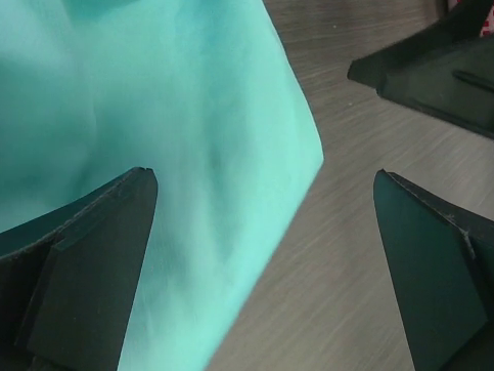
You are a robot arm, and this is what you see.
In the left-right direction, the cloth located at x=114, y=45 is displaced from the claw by 56 mm to the left.
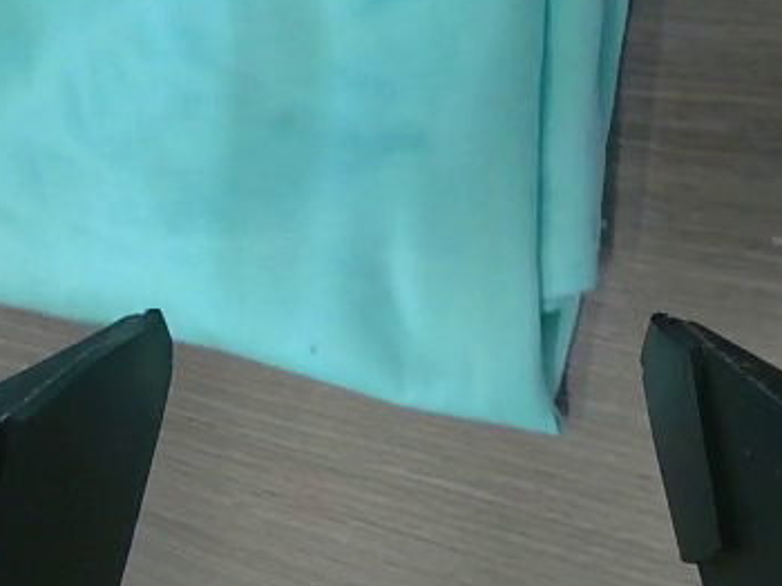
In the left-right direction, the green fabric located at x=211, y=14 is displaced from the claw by 50 mm to the left.
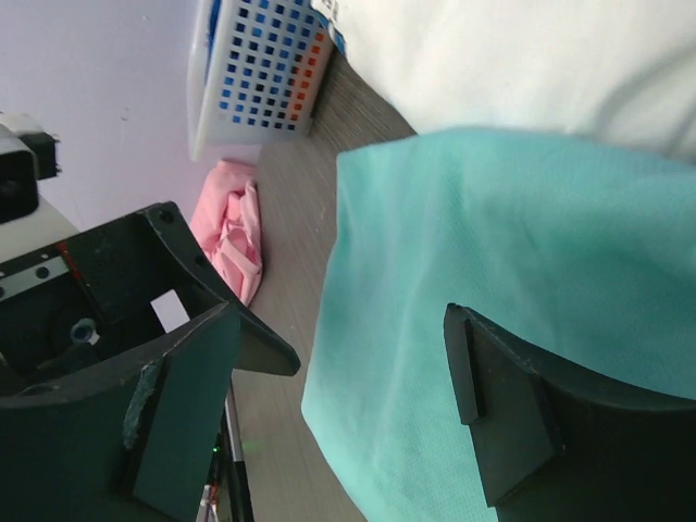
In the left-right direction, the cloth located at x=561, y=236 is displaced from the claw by 66 mm to the right.
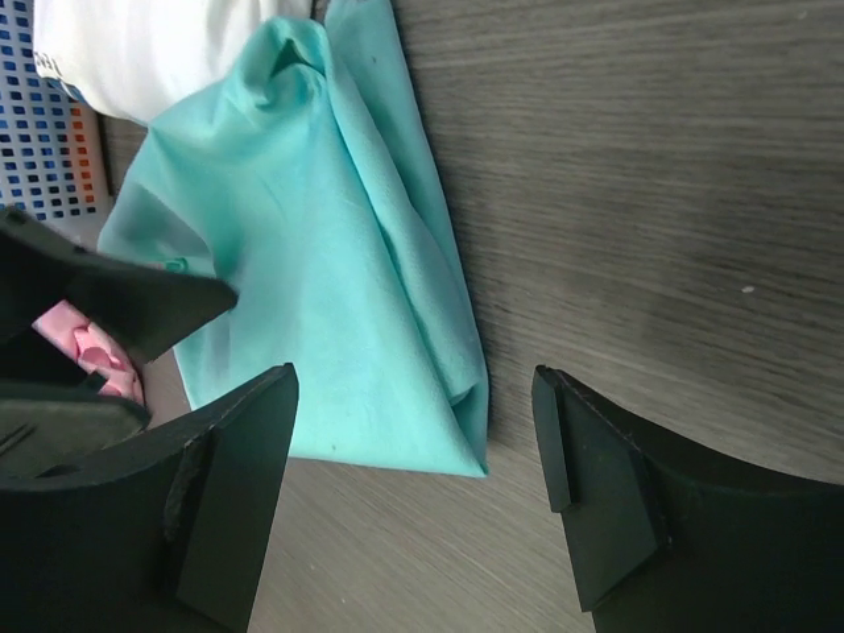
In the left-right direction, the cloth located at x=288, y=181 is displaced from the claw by 55 mm to the left.
